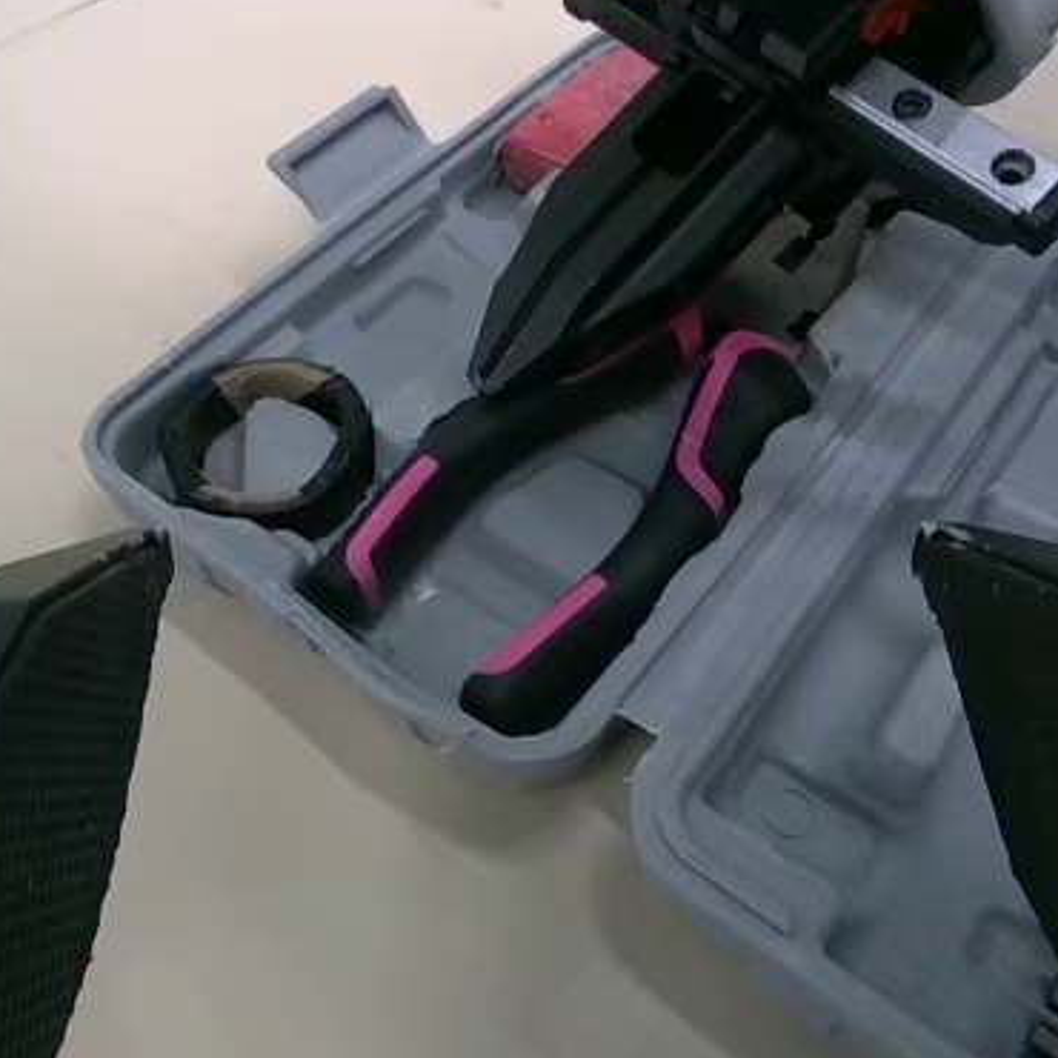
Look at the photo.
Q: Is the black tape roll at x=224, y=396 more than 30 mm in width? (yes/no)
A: yes
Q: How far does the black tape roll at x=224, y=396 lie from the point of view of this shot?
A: 23.6 cm
